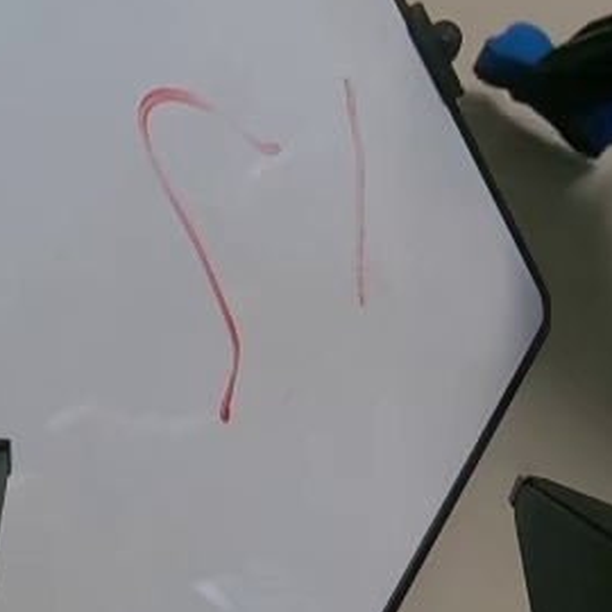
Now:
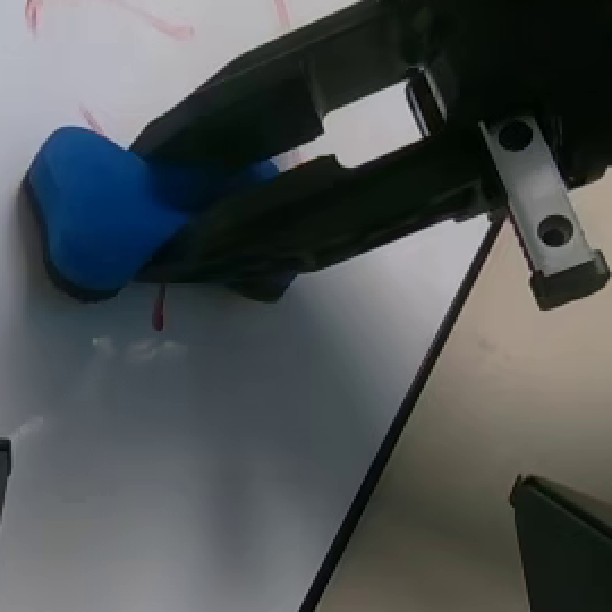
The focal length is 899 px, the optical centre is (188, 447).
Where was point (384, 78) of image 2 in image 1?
moved
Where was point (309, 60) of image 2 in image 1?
moved
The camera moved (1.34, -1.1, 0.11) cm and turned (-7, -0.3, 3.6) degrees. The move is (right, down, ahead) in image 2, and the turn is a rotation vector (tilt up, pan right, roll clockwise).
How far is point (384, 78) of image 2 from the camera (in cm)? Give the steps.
Match in image 1: it moved, so can't triangulate
Depth by eye ≈ 21.2 cm
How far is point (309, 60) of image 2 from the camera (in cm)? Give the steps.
Match in image 1: it moved, so can't triangulate
Depth by eye ≈ 20.8 cm
